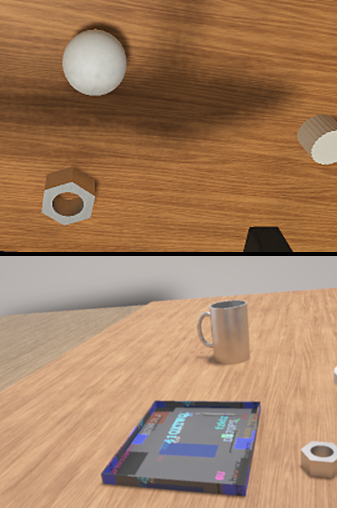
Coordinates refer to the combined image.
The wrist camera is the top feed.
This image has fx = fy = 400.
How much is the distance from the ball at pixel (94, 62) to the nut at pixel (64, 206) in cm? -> about 13.7 cm
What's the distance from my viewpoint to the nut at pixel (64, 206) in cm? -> about 30.9 cm
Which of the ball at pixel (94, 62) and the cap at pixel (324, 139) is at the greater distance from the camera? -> the cap
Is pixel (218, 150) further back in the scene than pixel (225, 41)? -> yes
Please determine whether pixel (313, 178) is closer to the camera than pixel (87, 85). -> no
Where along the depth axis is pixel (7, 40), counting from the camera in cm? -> about 24.8 cm
